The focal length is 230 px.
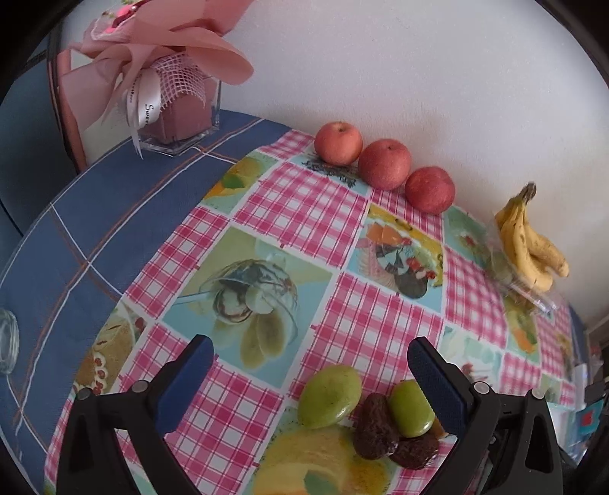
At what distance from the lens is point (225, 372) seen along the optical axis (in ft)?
0.508

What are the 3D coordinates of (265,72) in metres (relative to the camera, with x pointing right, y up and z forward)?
(-0.076, 0.346, 0.301)

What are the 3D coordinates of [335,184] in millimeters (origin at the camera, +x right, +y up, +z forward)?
(34, 106, 281)

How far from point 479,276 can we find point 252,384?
311 millimetres

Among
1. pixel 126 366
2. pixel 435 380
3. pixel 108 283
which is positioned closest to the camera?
pixel 435 380

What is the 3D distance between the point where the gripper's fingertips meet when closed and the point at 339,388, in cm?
4.8

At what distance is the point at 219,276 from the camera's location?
194 mm

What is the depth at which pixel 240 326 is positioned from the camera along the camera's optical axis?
0.577ft

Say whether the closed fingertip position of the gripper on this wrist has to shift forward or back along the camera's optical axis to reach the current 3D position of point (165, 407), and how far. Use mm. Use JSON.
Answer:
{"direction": "back", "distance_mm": 73}

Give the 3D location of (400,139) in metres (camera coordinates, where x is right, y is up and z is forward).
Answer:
(0.150, 0.209, 0.318)

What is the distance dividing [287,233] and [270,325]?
9.1 centimetres

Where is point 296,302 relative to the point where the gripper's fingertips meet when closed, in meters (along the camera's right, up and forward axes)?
(-0.010, 0.006, 0.065)

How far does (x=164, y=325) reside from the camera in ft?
0.527

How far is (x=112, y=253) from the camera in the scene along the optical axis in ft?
0.588

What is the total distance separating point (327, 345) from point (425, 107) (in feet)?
1.171

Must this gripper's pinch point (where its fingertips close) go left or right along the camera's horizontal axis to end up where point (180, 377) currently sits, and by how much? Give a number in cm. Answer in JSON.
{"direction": "left", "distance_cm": 4.8}

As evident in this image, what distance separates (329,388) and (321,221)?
16.3 cm

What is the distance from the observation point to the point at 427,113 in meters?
0.267

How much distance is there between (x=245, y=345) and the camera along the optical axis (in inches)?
6.68

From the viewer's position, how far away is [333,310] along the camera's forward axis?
198mm

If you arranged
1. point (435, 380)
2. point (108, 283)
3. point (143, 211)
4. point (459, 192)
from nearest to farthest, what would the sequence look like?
point (435, 380) < point (108, 283) < point (143, 211) < point (459, 192)

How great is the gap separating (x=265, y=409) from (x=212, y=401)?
0.039 meters

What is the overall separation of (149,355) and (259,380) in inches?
3.62

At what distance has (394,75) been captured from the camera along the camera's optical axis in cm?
24.4

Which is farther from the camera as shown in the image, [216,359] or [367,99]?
[367,99]

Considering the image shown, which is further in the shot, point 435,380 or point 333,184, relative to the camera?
point 333,184

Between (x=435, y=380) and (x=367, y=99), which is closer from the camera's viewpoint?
(x=435, y=380)
